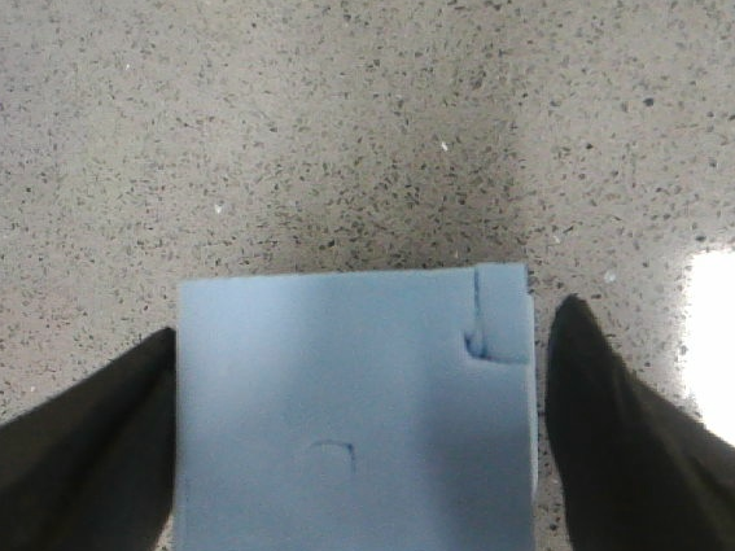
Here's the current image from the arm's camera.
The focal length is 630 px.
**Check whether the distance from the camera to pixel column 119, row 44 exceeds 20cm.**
Yes

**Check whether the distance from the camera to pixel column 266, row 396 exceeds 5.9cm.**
Yes

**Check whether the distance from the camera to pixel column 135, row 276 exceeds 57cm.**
No

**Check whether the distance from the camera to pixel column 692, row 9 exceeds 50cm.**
No

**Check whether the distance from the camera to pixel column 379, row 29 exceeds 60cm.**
No

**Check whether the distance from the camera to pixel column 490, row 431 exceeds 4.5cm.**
Yes

